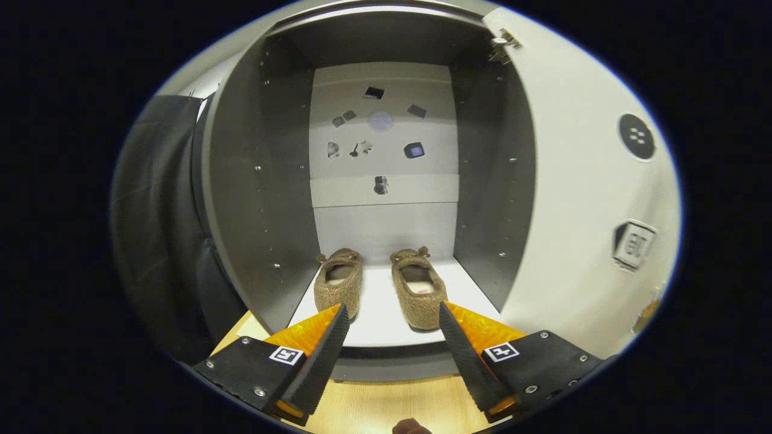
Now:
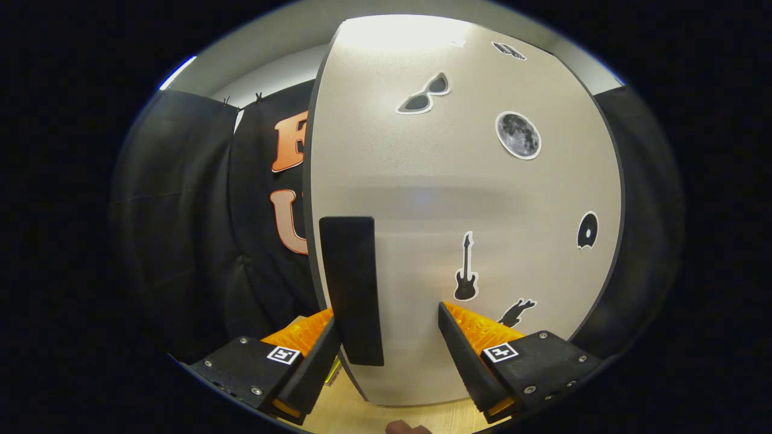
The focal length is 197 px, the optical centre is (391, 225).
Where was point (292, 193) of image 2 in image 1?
hidden
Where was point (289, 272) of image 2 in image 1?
hidden
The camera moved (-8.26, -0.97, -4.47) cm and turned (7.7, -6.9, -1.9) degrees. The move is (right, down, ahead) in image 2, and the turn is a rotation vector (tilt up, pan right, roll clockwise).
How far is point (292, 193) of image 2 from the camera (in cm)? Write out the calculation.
In image 1: hidden, so can't triangulate
Estimated depth: about 67.0 cm
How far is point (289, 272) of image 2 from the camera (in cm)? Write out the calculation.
In image 1: hidden, so can't triangulate
Estimated depth: about 72.0 cm
